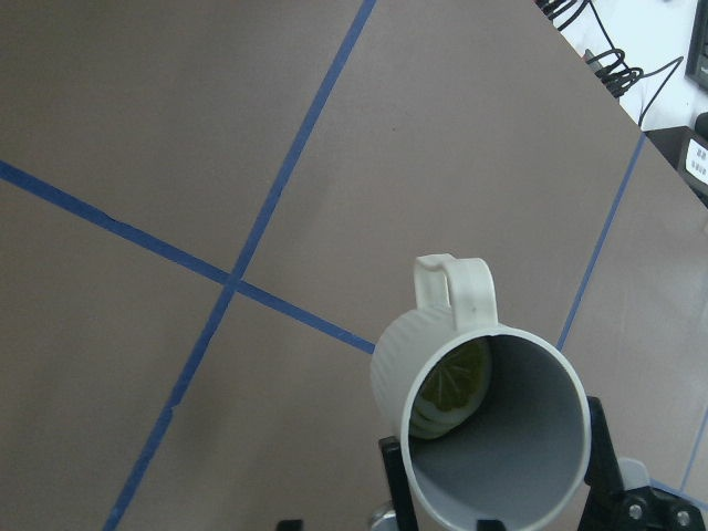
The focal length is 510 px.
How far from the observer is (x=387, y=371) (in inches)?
9.83

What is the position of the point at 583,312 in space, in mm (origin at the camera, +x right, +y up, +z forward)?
(279, -54, 626)

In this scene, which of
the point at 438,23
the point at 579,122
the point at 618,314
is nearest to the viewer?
the point at 438,23

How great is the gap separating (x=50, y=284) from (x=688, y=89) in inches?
39.74

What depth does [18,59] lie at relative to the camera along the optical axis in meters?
0.32

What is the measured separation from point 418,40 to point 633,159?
1.161 feet

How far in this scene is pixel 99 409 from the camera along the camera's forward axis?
1.171 feet

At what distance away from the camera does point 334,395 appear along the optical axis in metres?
0.45

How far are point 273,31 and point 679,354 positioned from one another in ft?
2.35

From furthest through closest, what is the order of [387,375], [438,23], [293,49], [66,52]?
1. [438,23]
2. [293,49]
3. [66,52]
4. [387,375]

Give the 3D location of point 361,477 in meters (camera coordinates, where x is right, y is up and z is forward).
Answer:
(0.006, -0.194, 0.477)

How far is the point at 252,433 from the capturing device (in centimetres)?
41.7

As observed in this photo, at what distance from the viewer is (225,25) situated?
37.8 cm

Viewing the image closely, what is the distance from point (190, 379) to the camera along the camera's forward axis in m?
0.39

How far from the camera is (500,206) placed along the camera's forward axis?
538 mm

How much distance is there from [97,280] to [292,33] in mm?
237

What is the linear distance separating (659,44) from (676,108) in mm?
114

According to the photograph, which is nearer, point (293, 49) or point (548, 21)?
point (293, 49)

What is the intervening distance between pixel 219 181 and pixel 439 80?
0.768 feet

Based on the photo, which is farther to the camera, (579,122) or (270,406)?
(579,122)

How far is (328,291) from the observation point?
442 mm

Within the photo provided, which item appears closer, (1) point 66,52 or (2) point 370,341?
(1) point 66,52

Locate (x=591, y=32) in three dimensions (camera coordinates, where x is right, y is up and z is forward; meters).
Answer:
(0.339, 0.338, 0.735)
